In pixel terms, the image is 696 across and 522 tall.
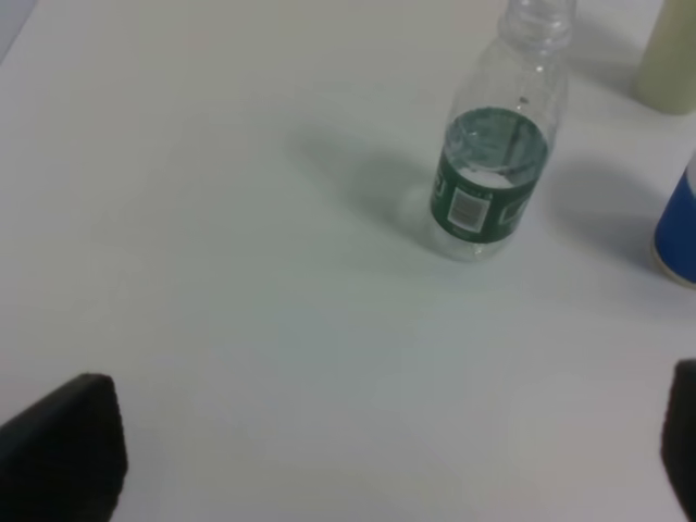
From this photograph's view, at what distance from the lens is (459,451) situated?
0.335m

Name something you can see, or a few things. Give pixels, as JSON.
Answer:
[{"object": "little clear beverage", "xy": [489, 173]}]

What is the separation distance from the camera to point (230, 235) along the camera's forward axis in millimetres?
418

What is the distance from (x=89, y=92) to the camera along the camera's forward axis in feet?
1.635

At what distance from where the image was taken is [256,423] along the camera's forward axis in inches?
13.35

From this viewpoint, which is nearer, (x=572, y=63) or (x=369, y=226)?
(x=369, y=226)

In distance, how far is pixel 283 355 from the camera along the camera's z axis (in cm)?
36.5

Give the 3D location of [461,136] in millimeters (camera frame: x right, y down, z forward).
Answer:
(60, -62, 345)

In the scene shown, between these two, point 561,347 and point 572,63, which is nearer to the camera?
point 561,347

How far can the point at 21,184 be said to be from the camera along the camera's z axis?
43.8 cm

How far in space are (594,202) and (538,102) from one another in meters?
0.147

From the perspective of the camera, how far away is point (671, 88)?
19.11 inches

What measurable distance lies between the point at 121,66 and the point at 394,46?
8.59 inches

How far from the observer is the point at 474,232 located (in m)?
0.386

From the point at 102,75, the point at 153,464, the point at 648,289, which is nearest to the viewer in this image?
the point at 153,464

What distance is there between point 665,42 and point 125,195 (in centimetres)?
38.4

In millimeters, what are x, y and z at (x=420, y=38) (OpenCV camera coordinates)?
(61, -182, 556)

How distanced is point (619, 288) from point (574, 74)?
21.0 centimetres
